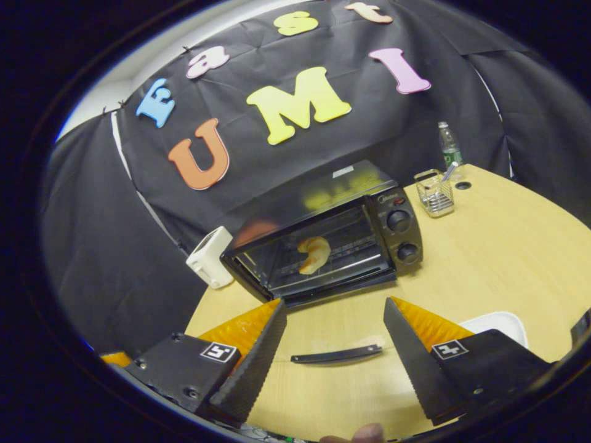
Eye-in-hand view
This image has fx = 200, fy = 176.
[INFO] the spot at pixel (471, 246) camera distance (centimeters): 27.1
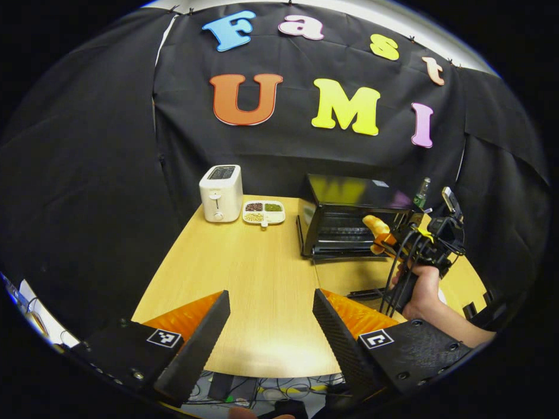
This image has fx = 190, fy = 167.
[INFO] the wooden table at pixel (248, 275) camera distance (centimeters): 43.1
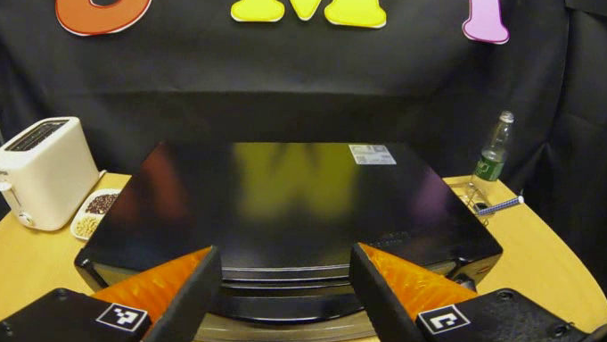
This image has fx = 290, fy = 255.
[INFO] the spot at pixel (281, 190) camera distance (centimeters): 23.7
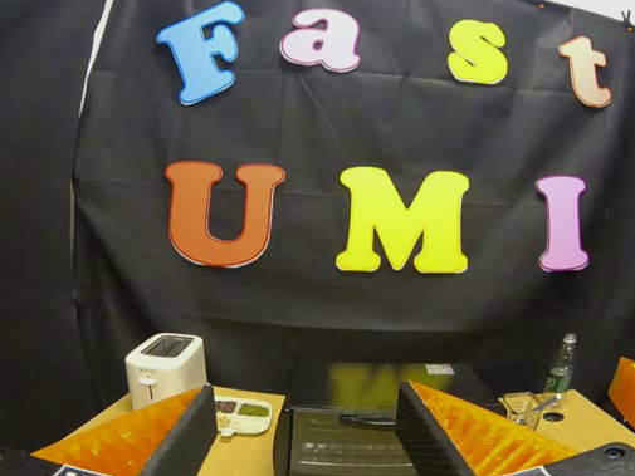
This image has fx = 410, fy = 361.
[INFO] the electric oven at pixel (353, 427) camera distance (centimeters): 48.5
